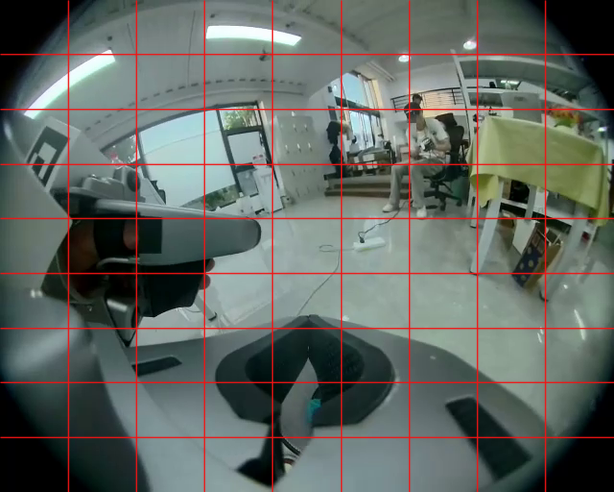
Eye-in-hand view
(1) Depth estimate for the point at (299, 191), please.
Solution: ~2.95 meters.
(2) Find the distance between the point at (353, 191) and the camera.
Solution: ~2.53 meters.
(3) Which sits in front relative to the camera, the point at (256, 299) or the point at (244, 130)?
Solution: The point at (256, 299).
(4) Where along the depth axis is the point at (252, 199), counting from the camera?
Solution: ~2.88 meters.
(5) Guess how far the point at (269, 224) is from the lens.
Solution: ~2.07 meters.
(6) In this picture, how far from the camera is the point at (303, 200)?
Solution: ~3.06 meters.
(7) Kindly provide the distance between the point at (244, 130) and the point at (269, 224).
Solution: ~2.36 meters.
